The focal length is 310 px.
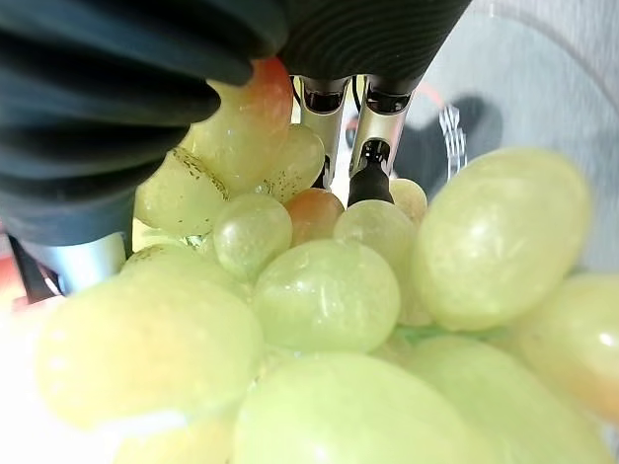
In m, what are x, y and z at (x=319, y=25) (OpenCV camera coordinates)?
(0.002, -0.043, 0.068)

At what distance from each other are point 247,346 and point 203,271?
0.020 metres

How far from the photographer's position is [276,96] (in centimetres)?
9.1

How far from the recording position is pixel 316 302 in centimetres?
6.1

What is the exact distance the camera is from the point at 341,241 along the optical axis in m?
0.068

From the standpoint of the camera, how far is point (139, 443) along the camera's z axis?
0.202 feet

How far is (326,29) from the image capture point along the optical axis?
0.069m

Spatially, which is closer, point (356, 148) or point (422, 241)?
point (422, 241)

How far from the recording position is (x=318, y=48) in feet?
0.245

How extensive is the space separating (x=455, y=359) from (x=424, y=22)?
0.074 meters

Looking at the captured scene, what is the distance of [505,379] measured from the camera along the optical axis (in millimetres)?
61

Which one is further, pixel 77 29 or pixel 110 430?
pixel 110 430

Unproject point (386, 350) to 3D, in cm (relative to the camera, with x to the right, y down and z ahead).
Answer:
(1.7, 2.6, 6.7)

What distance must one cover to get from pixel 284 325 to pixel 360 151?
0.346 feet

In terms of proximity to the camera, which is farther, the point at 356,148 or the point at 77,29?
the point at 356,148

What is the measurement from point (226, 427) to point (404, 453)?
3.5cm

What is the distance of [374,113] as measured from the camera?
12.8 centimetres

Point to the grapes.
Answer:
(330,293)
